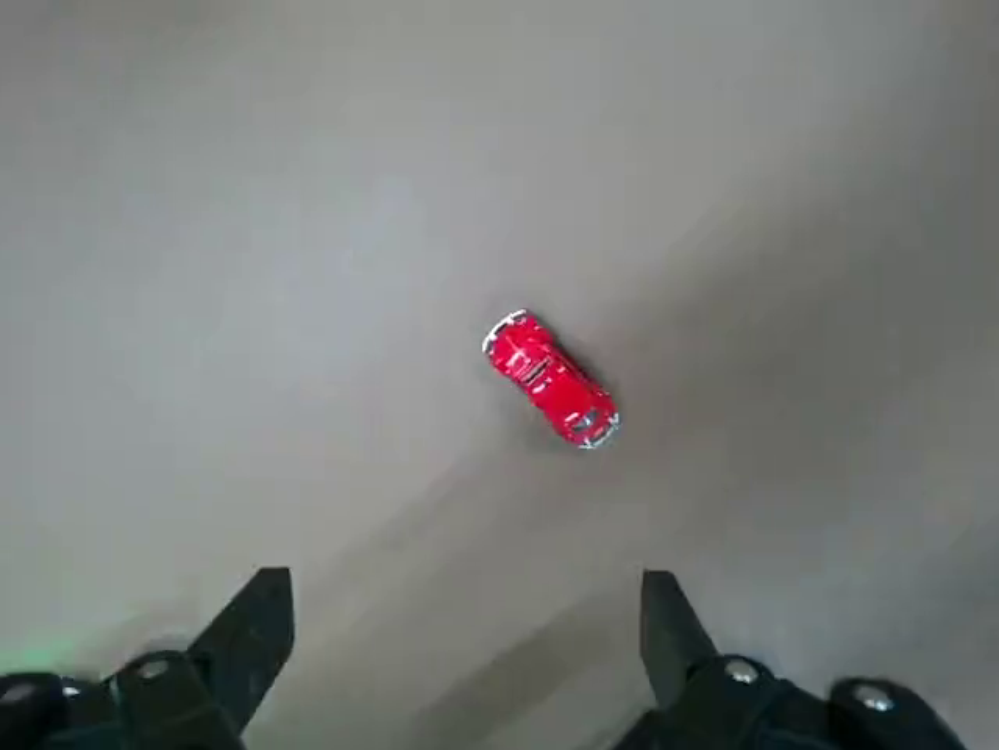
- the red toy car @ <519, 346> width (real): 3.8cm
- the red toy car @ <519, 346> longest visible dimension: 11.8cm
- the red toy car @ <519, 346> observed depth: 43.1cm
